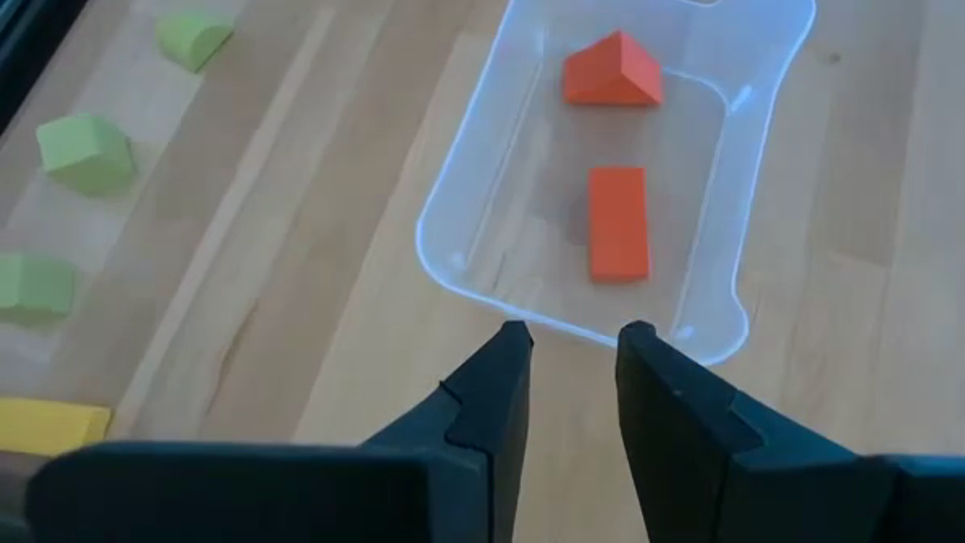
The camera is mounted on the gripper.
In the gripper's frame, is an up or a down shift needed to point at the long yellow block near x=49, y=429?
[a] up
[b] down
[b] down
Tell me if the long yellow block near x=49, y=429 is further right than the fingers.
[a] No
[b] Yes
[a] No
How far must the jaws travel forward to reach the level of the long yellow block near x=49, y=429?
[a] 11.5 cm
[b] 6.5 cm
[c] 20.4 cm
[a] 11.5 cm
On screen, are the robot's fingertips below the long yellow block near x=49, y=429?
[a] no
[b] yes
[a] no
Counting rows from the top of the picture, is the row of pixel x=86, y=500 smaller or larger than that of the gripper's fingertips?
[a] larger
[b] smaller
[a] larger
